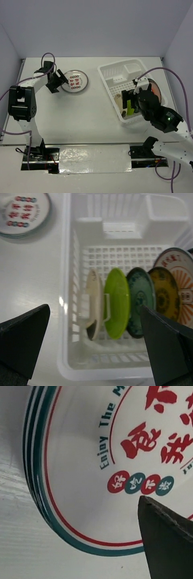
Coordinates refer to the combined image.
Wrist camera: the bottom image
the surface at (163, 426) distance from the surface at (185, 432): 0.9 in.
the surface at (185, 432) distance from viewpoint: 7.6 in.
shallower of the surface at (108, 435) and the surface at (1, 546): The surface at (108, 435).
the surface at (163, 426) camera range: 7.1 in.
